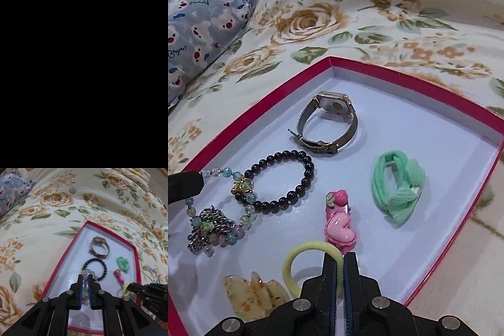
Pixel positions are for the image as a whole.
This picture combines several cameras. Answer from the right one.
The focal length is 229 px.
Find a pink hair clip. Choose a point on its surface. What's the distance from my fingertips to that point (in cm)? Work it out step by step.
Where the fingertips would meet: pixel (338, 263), depth ~ 12.9 cm
Pink hair clip: pixel (339, 220), depth ~ 14.4 cm
Forward = object depth - fingertip depth = 14.4 - 12.9 = 1.5 cm
Right of the fingertips ~ 0.1 cm
Down from the fingertips ~ -2.3 cm
Distance = sqrt(forward**2 + right**2 + down**2) = sqrt(1.5**2 + 0.1**2 + (-2.3)**2) = 2.7 cm
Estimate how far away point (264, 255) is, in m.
0.16
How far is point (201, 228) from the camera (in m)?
0.17
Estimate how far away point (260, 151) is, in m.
0.21
